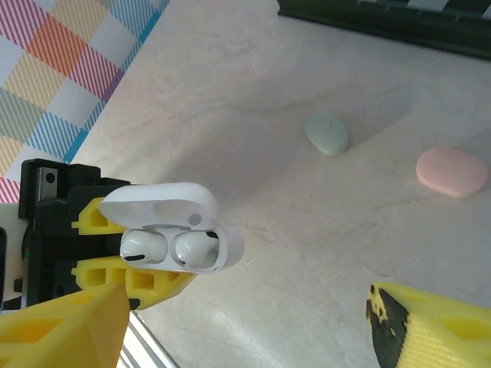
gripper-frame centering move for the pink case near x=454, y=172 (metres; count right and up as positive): +0.202, -0.044
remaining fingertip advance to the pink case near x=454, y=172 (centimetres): 19.6
